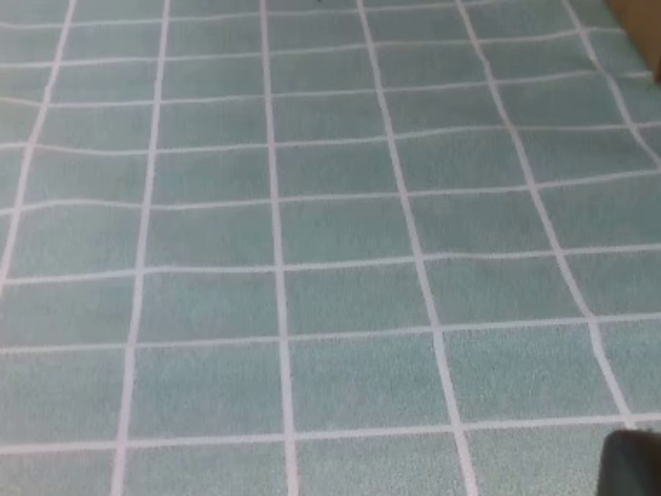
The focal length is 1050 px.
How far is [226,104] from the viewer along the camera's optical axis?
401 millimetres

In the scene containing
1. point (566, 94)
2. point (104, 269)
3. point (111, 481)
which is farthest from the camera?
point (566, 94)

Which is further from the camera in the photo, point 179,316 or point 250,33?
point 250,33

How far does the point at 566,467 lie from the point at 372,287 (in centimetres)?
8.3

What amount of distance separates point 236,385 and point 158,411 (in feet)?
0.073

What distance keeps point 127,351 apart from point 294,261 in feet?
0.201

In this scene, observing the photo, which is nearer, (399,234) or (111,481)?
(111,481)

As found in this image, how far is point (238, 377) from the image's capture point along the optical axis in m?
0.285

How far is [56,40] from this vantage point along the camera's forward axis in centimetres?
44.2

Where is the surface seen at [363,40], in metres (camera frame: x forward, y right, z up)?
(0.440, 0.013, 0.086)

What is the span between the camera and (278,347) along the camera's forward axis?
0.967 ft

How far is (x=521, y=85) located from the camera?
410 millimetres

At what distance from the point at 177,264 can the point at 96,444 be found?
7.5cm

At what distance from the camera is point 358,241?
1.093ft

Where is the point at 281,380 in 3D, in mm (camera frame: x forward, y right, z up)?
(284, -13, -36)

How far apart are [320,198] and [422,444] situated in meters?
0.112

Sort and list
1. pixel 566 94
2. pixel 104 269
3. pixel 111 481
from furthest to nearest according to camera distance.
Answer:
pixel 566 94
pixel 104 269
pixel 111 481

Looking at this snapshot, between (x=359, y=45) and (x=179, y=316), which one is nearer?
(x=179, y=316)

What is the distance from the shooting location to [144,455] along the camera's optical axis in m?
0.263

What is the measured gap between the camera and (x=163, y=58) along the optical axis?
43.0 cm

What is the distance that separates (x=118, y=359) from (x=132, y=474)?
0.042 meters

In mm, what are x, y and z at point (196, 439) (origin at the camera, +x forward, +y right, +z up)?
(268, -34, -50)

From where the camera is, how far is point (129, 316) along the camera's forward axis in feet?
1.000
